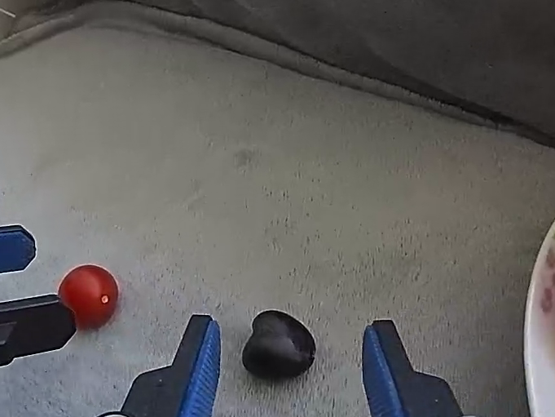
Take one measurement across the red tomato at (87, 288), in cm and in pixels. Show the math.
True size ≈ 2.4 cm
Endpoints: (74, 268), (108, 320)
Size in the image = √((108 - 74)² + (320 - 268)²) = 62 px
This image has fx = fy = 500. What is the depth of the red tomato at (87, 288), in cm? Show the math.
Depth = focal length × true size / size in the image = 500 × 2.4 / 62 = 19.4 cm
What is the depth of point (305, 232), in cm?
20.7
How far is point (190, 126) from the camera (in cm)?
26.3
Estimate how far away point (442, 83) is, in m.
0.232
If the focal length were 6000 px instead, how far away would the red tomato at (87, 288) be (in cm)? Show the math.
Depth = focal length × true size / size in the image = 6000 × 2.4 / 62 = 232.3 cm
